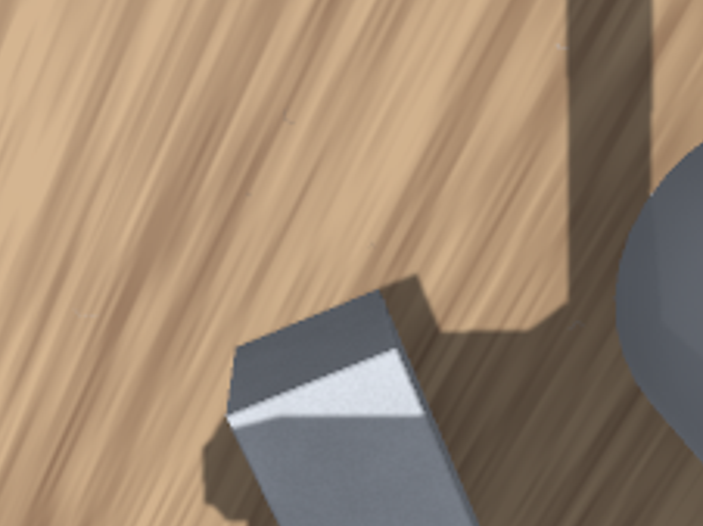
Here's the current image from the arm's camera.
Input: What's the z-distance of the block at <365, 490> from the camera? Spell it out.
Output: seven inches
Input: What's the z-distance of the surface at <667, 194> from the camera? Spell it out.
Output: eight inches
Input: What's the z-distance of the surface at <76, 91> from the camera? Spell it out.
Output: eight inches
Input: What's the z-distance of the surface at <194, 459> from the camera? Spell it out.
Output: nine inches
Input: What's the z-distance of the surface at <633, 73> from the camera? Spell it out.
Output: eight inches
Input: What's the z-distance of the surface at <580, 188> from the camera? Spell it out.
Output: eight inches
